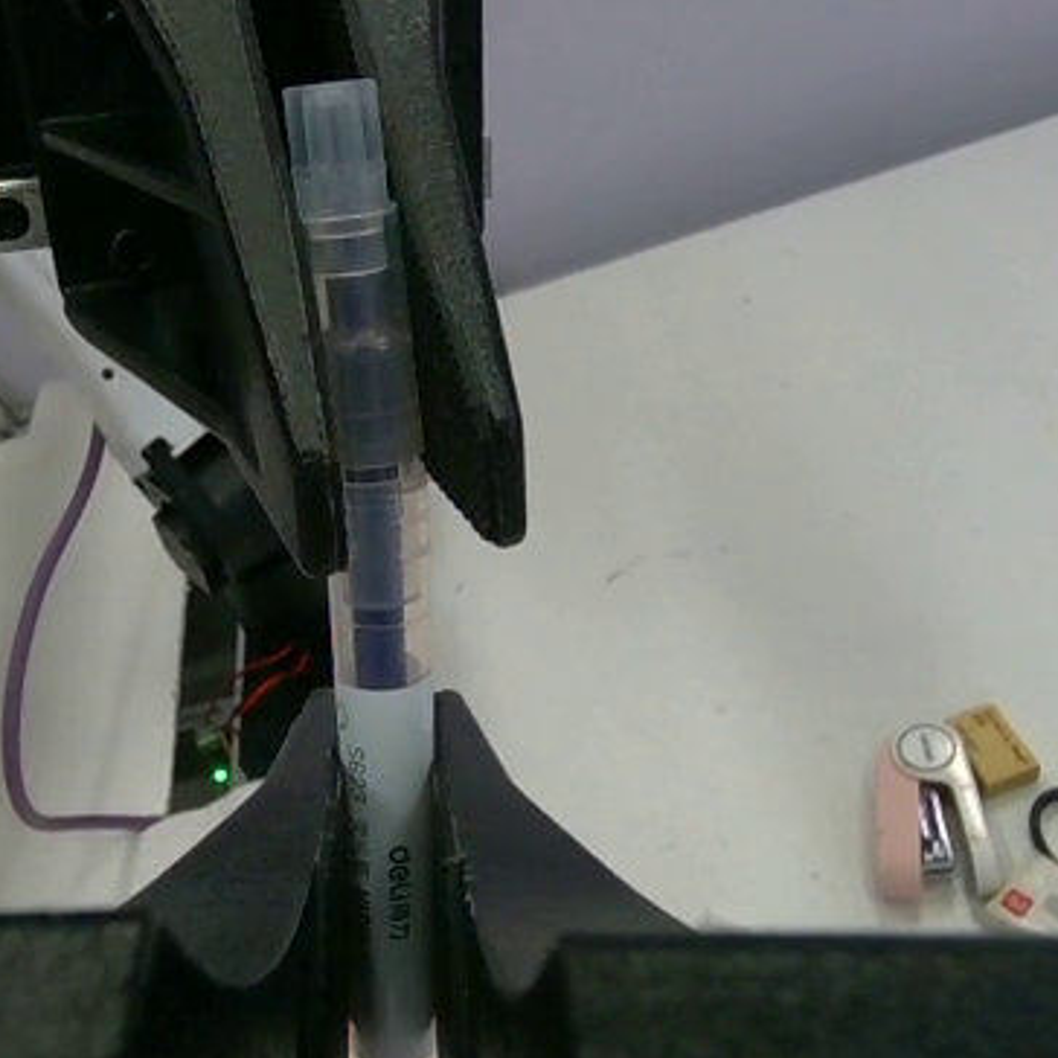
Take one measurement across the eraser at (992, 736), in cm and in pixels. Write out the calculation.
Physical size ≈ 3.4 cm
Endpoints: (981, 708), (1014, 788)
Size in pixels = √((1014 − 981)² + (788 − 708)²) = 87 px
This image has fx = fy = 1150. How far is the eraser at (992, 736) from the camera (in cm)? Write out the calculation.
Depth = focal length × physical size ÷ size in pixels = 1150 × 3.4 ÷ 87 = 44.9 cm
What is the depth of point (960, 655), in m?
0.48
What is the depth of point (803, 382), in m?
0.62
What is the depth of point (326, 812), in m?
0.10
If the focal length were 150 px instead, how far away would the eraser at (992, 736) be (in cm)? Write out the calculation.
Depth = focal length × physical size ÷ size in pixels = 150 × 3.4 ÷ 87 = 5.9 cm
